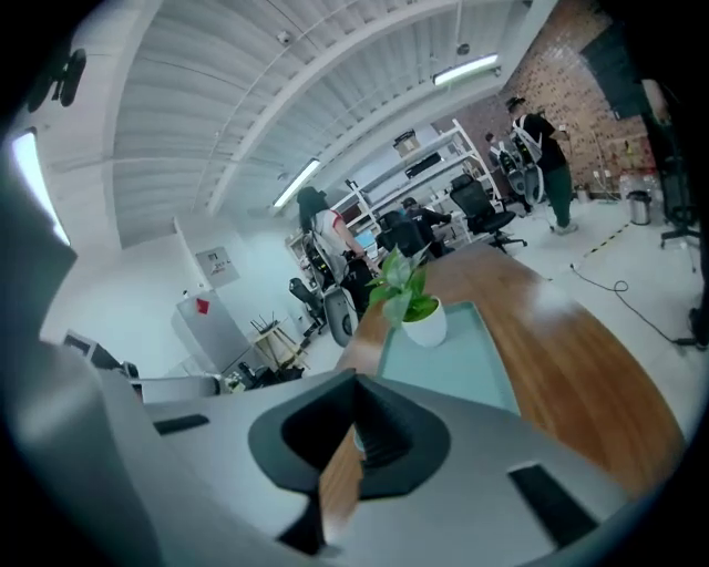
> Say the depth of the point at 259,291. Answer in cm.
259.9 cm
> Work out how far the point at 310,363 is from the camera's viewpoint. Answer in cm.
216.6 cm
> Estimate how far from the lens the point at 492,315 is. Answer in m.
0.306 m
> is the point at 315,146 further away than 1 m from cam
yes
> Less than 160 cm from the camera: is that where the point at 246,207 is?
no
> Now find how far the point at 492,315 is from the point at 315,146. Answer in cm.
347.0 cm
